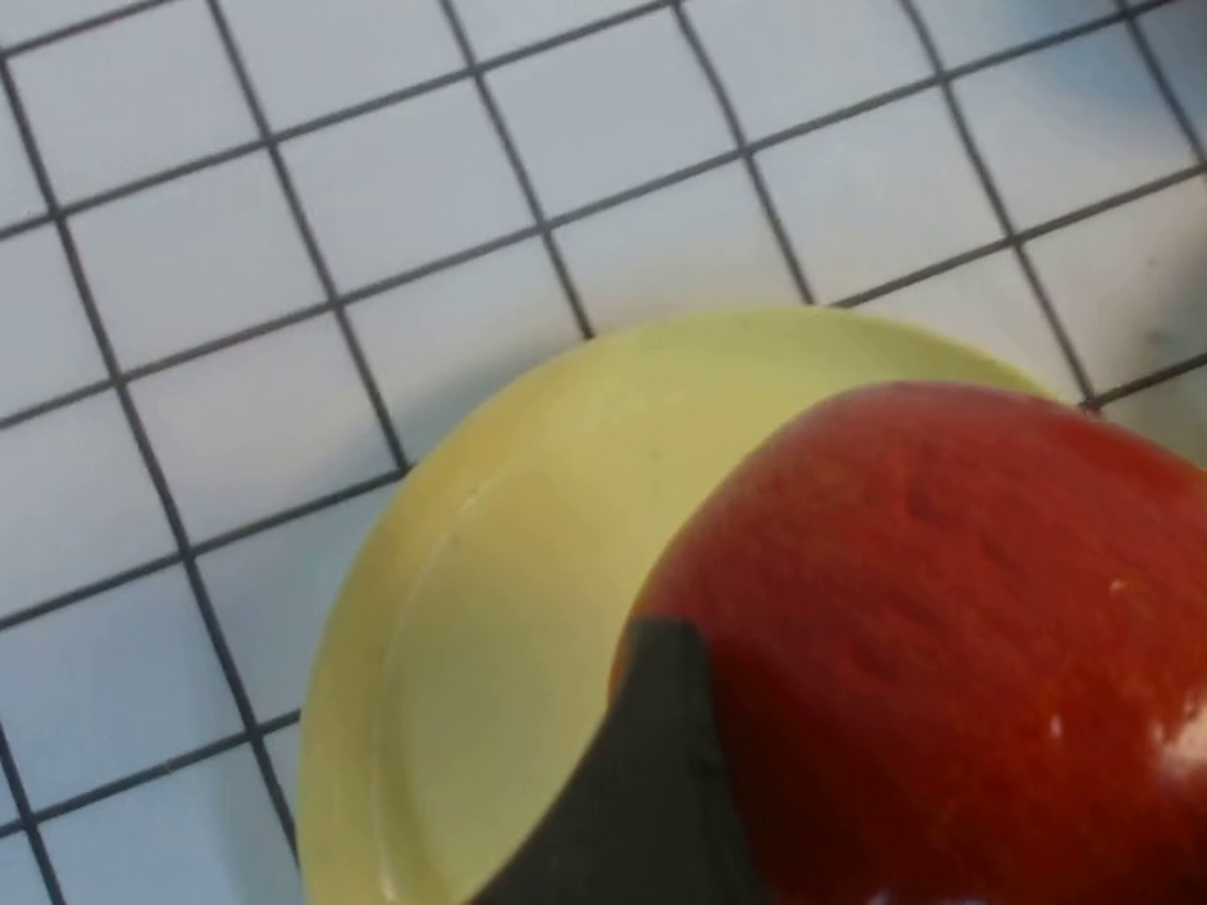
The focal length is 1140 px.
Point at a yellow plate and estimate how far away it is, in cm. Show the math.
Position in the image: (491, 604)
Endpoints: (298, 808), (856, 315)
Span in pixels = sqrt((856 - 298)**2 + (808 - 315)**2) = 745 px
Actual span ~ 14.9 cm
Depth = focal length * actual span / span in pixels = 1140 * 14.9 / 745 = 22.8 cm
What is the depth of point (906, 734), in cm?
8.4
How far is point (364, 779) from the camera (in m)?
0.23
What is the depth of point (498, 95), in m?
0.27
